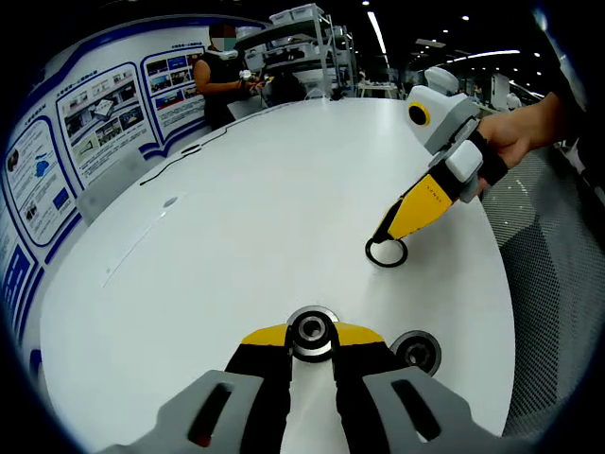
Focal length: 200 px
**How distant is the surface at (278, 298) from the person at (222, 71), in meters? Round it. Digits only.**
1.58

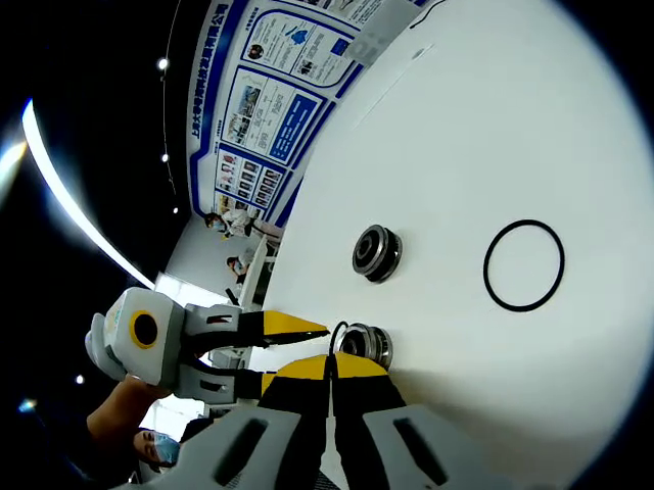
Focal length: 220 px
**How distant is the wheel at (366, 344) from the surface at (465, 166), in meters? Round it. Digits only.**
0.14

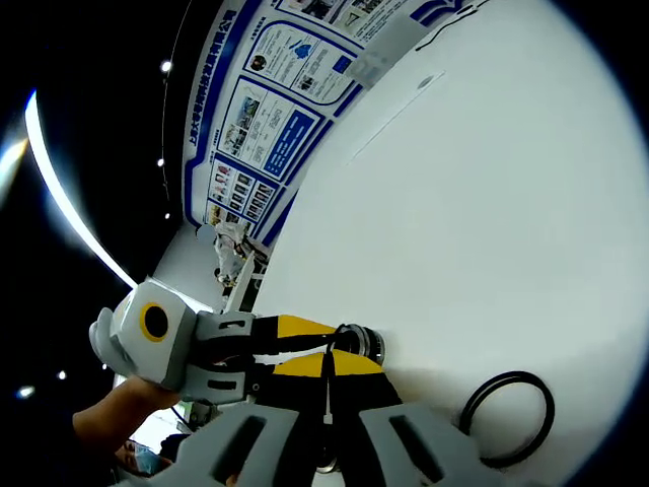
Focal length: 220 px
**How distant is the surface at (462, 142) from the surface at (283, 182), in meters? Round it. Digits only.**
2.86

